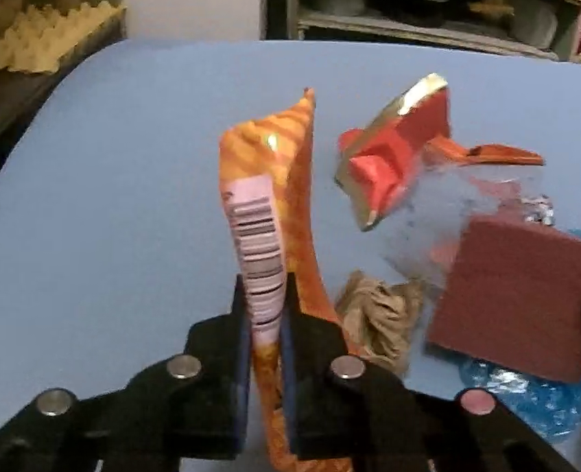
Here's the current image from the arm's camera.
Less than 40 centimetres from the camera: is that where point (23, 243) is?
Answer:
Yes
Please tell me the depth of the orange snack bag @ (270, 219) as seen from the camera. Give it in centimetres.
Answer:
9.4 centimetres
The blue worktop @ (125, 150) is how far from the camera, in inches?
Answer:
11.5 inches
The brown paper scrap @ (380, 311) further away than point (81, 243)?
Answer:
No
